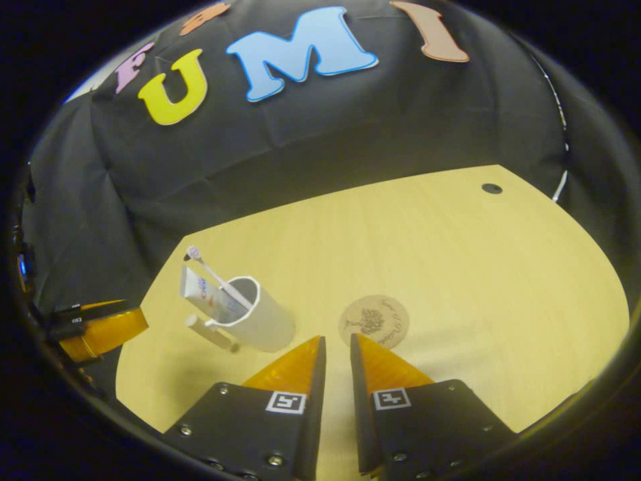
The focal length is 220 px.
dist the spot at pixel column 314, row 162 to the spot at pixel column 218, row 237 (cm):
40.4
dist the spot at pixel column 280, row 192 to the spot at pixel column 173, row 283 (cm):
45.0
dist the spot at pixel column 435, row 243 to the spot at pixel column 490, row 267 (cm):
11.4
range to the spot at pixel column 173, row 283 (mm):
498
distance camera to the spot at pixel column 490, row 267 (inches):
10.2
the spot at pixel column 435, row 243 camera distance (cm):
34.5
